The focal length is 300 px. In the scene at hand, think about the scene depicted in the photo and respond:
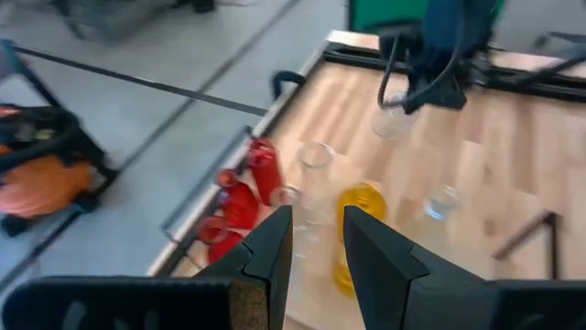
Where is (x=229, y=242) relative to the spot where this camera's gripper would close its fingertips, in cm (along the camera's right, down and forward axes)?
(-10.2, 8.5, 30.4)

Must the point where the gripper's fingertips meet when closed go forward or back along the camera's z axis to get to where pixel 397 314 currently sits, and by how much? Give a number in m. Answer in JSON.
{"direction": "back", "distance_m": 0.045}

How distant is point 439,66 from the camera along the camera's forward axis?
0.380 meters

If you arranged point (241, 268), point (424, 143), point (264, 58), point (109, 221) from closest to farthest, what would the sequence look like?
point (241, 268) → point (424, 143) → point (109, 221) → point (264, 58)

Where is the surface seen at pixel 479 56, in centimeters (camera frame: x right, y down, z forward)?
(45.8, -27.6, 72.8)

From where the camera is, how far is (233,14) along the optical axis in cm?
325.7

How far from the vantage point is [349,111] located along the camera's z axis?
2.422ft

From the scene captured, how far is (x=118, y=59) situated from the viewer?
2871 millimetres

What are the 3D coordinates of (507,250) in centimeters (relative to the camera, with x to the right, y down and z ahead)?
(34.7, 13.5, 47.8)

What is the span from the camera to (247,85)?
2.371 meters

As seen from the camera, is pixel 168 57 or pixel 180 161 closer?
pixel 180 161

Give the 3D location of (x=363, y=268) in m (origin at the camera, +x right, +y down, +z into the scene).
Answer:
(0.019, 0.028, 0.083)

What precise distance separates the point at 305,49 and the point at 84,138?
1.837 m

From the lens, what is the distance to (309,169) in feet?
1.327

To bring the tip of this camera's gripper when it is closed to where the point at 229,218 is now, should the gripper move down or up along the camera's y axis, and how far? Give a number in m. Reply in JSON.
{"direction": "down", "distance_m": 0.064}

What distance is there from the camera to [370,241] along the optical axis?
0.077 metres

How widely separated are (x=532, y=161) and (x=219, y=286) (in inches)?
28.79

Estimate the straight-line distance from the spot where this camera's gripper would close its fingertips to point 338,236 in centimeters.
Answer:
38.7

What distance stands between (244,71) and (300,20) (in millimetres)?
965

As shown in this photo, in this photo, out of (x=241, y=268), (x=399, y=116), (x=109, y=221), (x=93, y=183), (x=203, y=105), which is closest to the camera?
(x=241, y=268)

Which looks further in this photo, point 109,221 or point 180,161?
point 180,161

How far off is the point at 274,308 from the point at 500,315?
0.042 metres

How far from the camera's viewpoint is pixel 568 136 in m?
0.614

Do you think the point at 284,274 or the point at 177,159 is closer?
the point at 284,274

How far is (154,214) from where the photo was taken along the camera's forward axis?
5.443 ft

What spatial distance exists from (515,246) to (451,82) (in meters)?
0.315

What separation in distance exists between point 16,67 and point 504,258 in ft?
6.766
